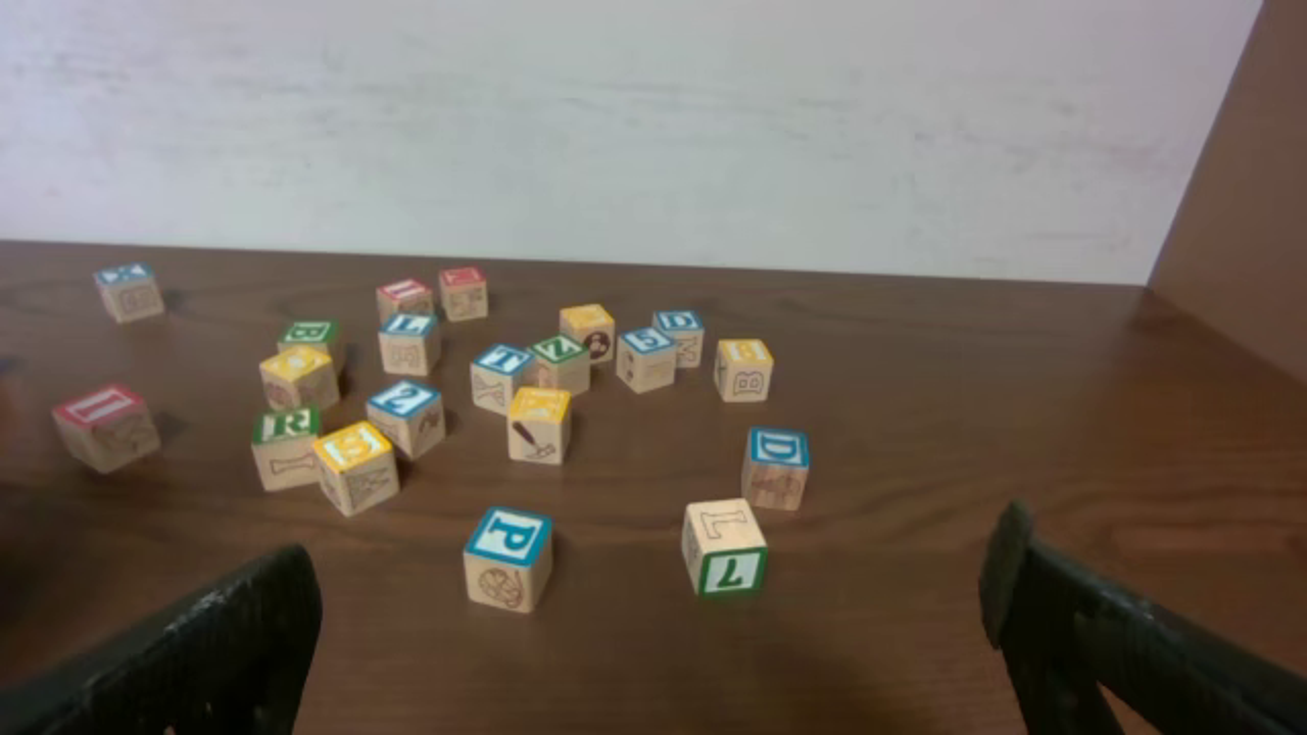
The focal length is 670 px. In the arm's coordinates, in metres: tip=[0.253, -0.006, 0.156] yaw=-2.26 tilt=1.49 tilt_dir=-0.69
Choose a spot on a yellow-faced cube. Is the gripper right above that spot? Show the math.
Yellow-faced cube: pixel (356, 452)
Where the gripper would land: below the image
Gap right in the image ≈ -0.138 m
Gap up in the image ≈ 0.192 m
Image right, in the arm's axes = (cos(yaw), sin(yaw)) = (cos(-2.26), sin(-2.26)) = (-0.636, -0.772)
Image up, in the arm's axes = (-sin(yaw), cos(yaw)) = (0.772, -0.636)
Move = gap right * image right + gap up * image up = -0.138 * (-0.636, -0.772) + 0.192 * (0.772, -0.636) = (0.236, -0.016) m
New position = tip + move = (0.253, -0.006) + (0.236, -0.016) = (0.489, -0.022) m
Length of the move = sqrt(0.236^2 + (-0.016)^2) = 0.237 m
Lined up (within 0.02 m)? 0.237 >= 0.02, so no
